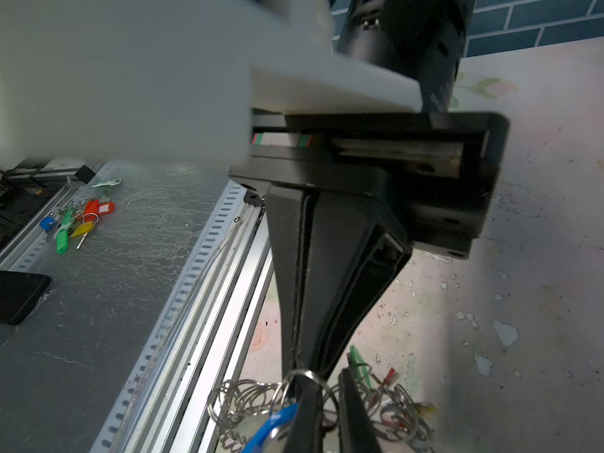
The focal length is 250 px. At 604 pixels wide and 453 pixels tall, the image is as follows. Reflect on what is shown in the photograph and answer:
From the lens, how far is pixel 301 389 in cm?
7.9

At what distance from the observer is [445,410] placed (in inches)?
7.65

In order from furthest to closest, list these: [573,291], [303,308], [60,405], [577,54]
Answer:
1. [577,54]
2. [60,405]
3. [573,291]
4. [303,308]

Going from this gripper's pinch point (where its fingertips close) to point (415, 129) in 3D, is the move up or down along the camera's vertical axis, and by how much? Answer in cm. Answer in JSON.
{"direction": "up", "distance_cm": 7.9}

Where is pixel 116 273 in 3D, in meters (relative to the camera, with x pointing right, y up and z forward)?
(-0.278, -0.068, 0.414)

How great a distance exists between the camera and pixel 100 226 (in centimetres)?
49.9

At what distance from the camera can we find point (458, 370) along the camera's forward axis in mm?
206

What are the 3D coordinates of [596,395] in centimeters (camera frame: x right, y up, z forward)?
(22.4, -12.0, 16.8)

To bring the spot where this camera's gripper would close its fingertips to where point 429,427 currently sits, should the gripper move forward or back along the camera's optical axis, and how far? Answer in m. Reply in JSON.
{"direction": "forward", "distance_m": 0.099}

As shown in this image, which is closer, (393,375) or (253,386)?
(393,375)

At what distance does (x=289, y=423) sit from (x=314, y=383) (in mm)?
18

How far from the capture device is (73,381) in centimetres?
32.8

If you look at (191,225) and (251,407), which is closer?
(251,407)

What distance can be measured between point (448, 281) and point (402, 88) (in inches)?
9.46

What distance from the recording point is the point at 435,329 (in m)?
0.230

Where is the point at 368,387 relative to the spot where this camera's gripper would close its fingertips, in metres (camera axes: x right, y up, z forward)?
(0.052, -0.082, 0.128)

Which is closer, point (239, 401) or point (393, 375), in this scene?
point (393, 375)

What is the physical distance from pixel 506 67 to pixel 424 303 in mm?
433

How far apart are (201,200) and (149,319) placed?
0.188 metres

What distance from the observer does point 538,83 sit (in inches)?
14.58

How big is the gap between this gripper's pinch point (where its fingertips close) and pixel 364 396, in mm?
160

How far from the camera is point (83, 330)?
0.370 m

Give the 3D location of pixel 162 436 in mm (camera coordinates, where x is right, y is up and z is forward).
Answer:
(-136, -193, 258)

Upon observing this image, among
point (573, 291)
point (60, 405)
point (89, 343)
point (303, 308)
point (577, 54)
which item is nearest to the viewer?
point (303, 308)

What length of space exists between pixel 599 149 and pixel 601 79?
14.9cm

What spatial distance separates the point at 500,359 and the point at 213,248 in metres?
0.353

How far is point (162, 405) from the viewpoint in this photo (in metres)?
0.275
